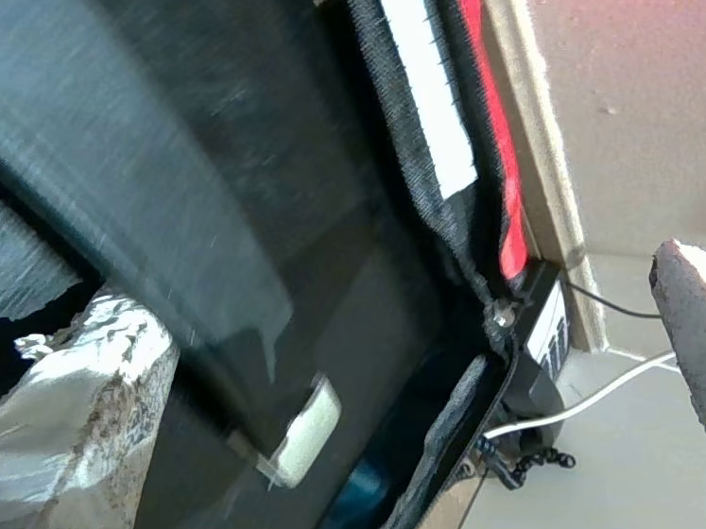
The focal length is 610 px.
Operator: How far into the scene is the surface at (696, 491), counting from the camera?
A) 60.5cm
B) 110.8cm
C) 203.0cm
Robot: A
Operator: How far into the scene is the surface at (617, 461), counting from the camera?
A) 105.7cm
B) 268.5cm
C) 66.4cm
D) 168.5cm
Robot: C
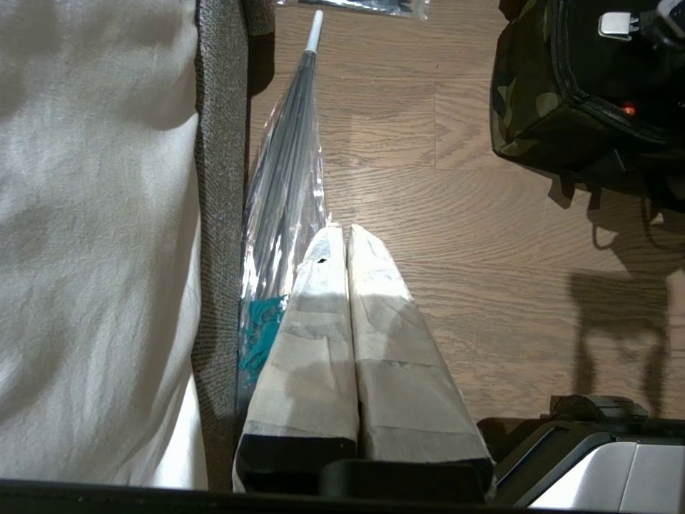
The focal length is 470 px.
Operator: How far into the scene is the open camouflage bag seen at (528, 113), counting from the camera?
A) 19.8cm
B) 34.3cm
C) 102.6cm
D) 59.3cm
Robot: D
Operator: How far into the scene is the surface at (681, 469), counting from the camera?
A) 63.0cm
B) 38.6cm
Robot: B
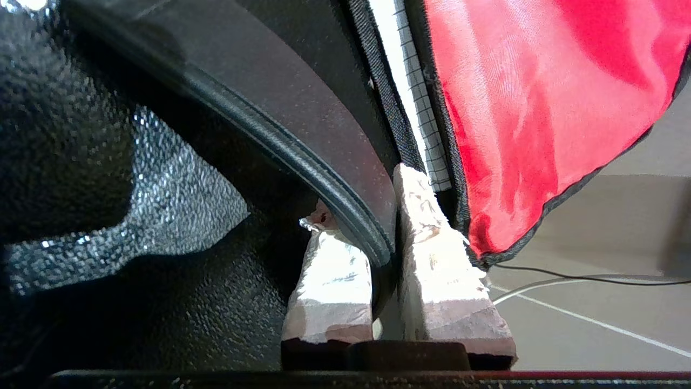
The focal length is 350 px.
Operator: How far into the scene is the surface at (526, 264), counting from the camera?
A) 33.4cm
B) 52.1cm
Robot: B
